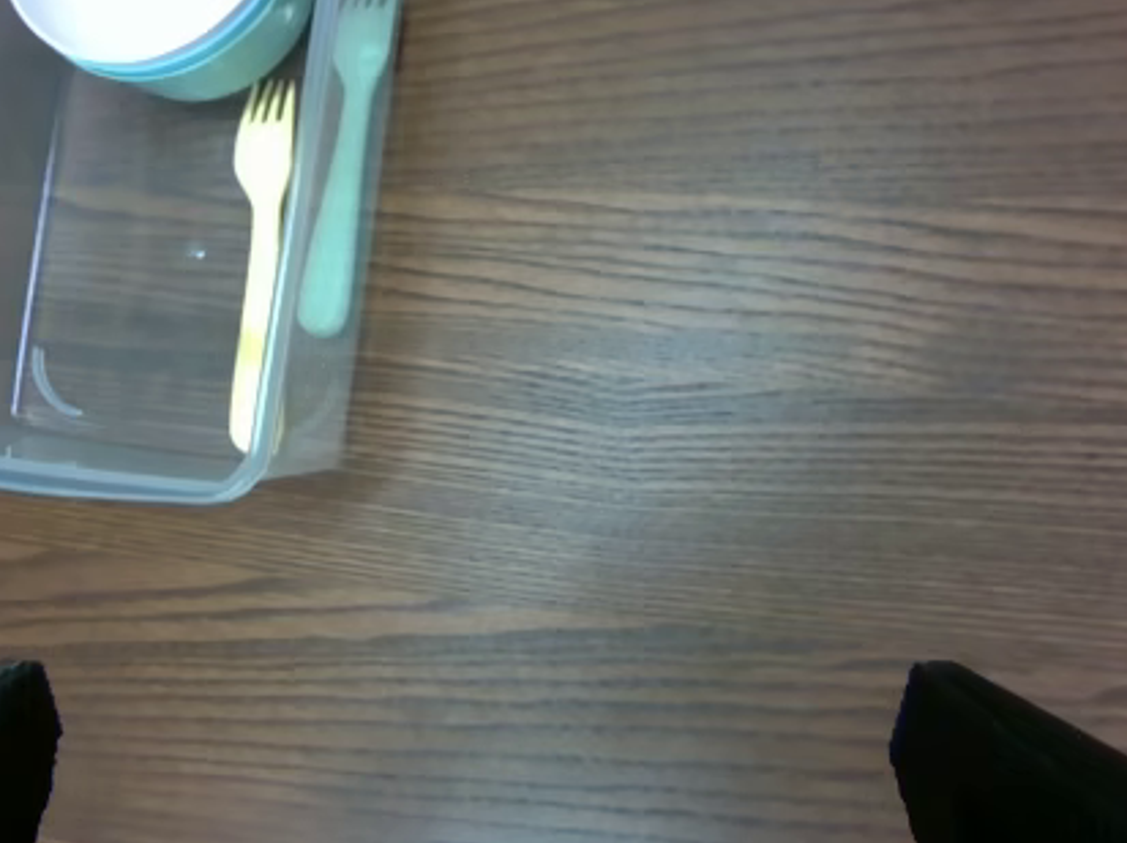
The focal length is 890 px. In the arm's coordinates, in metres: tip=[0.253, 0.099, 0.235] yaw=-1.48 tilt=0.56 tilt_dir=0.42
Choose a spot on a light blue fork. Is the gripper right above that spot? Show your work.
Light blue fork: pixel (369, 12)
Spot straight below the gripper: (593, 544)
Gap right in the image ≈ -0.081 m
Gap up in the image ≈ 0.200 m
Image right, in the arm's axes = (cos(yaw), sin(yaw)) = (cos(-1.48), sin(-1.48)) = (0.091, -0.996)
Image up, in the arm's axes = (-sin(yaw), cos(yaw)) = (0.996, 0.091)
Move = gap right * image right + gap up * image up = -0.081 * (0.091, -0.996) + 0.200 * (0.996, 0.091) = (0.192, 0.099) m
Target = tip + move = (0.253, 0.099) + (0.192, 0.099) = (0.445, 0.198) m
Distance to move = sqrt(0.192^2 + 0.099^2) = 0.216 m
Lined up (within 0.02 m)? 0.216 >= 0.02, so no
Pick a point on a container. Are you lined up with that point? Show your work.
Container: pixel (17, 336)
Spot straight below the gripper: (593, 544)
Gap right in the image ≈ -0.258 m
Gap up in the image ≈ 0.086 m
Image right, in the arm's axes = (cos(yaw), sin(yaw)) = (cos(-1.48), sin(-1.48)) = (0.091, -0.996)
Image up, in the arm's axes = (-sin(yaw), cos(yaw)) = (0.996, 0.091)
Move = gap right * image right + gap up * image up = -0.258 * (0.091, -0.996) + 0.086 * (0.996, 0.091) = (0.062, 0.265) m
Target = tip + move = (0.253, 0.099) + (0.062, 0.265) = (0.315, 0.364) m
Distance to move = sqrt(0.062^2 + 0.265^2) = 0.272 m
Lined up (within 0.02 m)? 0.272 >= 0.02, so no
